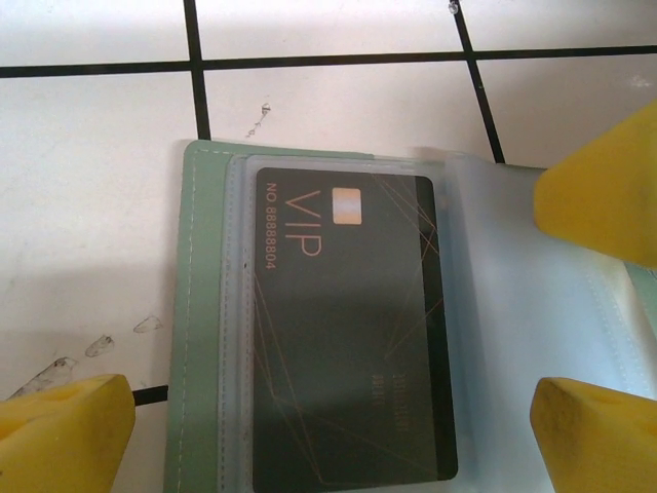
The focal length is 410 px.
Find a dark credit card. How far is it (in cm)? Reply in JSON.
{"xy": [352, 389], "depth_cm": 10.7}
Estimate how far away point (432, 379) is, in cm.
11.2
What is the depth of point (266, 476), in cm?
9.9
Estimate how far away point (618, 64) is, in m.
0.16
